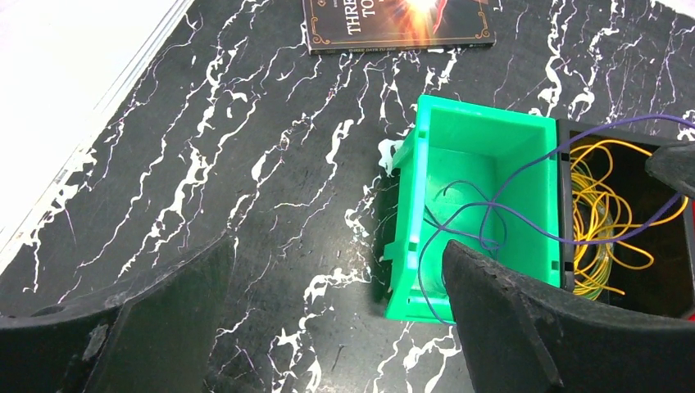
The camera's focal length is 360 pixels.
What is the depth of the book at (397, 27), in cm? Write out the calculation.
True size ≈ 20.5 cm
Edge pixels: (306, 27), (489, 27)
Apparent size = 489 - 306 = 183 px
Distance from the camera = focal length × true size / apparent size = 360 × 20.5 / 183 = 40.3 cm
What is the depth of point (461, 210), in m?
0.347
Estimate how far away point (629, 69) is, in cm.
41.5
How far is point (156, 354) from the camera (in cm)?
8.8
